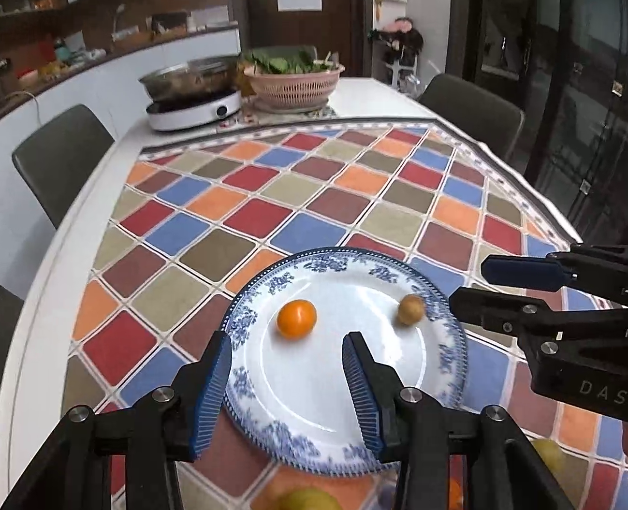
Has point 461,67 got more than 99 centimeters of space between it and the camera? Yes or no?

yes

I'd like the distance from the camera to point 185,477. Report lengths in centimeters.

16.0 centimeters

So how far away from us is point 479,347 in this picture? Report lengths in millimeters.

243 millimeters

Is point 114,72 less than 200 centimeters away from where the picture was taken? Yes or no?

yes

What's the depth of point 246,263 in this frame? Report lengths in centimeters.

31.6 centimeters

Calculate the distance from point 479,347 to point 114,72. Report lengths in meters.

2.007 meters

